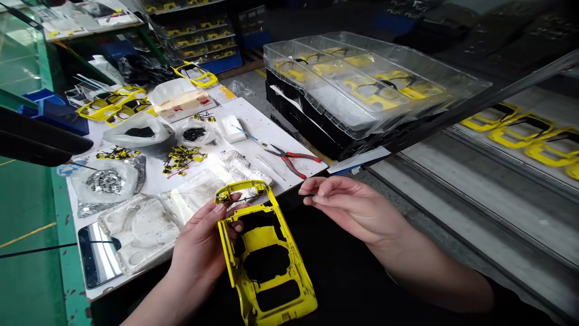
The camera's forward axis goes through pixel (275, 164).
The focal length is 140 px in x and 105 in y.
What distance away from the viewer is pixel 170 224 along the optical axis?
295 mm

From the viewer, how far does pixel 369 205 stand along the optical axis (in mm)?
177

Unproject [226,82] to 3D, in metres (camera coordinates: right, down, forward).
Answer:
(-0.540, -1.204, 1.580)

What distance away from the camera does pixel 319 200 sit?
8.26 inches

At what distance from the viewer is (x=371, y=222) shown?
180 mm

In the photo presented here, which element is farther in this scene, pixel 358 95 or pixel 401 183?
pixel 401 183

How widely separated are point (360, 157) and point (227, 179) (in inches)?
25.56

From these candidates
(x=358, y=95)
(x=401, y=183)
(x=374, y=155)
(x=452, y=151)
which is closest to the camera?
(x=358, y=95)

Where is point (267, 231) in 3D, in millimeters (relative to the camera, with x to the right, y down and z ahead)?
(-14, 158, 254)

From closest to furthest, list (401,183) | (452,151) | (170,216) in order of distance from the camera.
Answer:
(170,216)
(452,151)
(401,183)

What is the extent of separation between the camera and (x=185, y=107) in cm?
45.5

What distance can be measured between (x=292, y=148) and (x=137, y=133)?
0.431 metres

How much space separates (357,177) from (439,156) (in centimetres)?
49.8

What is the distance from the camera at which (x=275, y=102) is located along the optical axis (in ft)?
2.441

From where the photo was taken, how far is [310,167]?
1.262ft

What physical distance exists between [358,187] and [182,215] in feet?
1.177

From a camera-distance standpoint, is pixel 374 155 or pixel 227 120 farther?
pixel 374 155

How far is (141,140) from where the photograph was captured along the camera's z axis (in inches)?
13.32

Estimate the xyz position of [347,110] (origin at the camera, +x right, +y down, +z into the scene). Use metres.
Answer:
(0.192, -0.190, 0.376)

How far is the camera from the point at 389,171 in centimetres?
106.1

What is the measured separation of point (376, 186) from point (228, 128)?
3.994 feet

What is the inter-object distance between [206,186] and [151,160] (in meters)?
0.211

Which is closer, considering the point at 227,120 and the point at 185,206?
the point at 185,206
